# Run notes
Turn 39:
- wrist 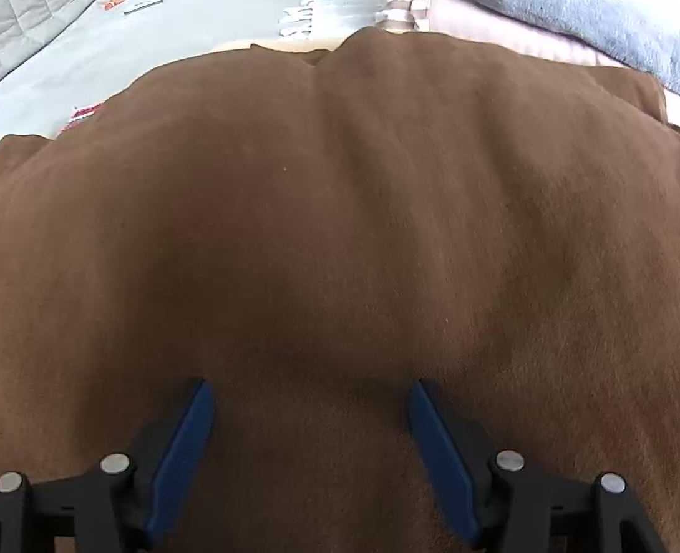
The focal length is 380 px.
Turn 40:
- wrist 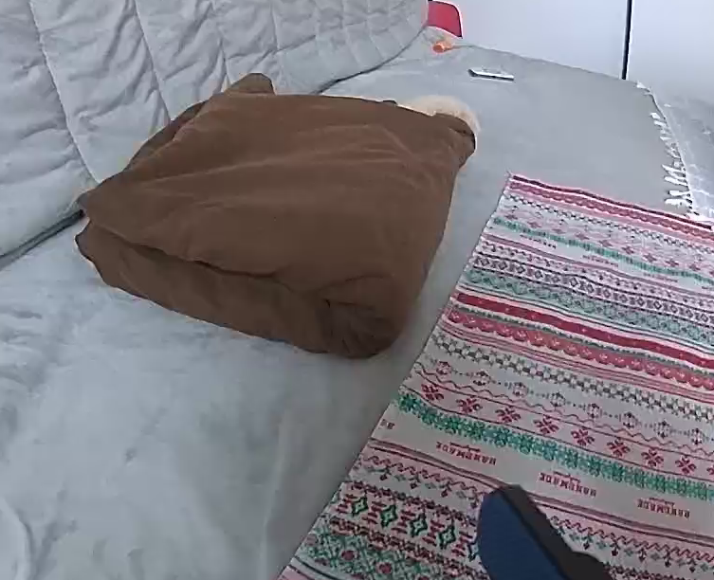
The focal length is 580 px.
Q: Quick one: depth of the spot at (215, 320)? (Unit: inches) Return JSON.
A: {"value_in": 17.7}
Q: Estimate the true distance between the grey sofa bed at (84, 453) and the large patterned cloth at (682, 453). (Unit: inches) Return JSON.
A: {"value_in": 16.3}
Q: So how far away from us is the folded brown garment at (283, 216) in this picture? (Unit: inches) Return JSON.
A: {"value_in": 17.7}
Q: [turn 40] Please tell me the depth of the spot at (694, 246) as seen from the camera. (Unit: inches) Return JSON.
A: {"value_in": 25.2}
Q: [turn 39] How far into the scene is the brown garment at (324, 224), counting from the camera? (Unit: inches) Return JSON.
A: {"value_in": 5.5}
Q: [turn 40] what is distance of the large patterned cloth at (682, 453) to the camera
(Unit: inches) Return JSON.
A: {"value_in": 14.6}
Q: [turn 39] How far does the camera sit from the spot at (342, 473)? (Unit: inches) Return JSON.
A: {"value_in": 4.0}
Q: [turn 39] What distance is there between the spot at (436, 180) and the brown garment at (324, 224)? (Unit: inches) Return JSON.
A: {"value_in": 2.0}
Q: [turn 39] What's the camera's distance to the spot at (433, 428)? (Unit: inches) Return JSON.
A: {"value_in": 3.6}
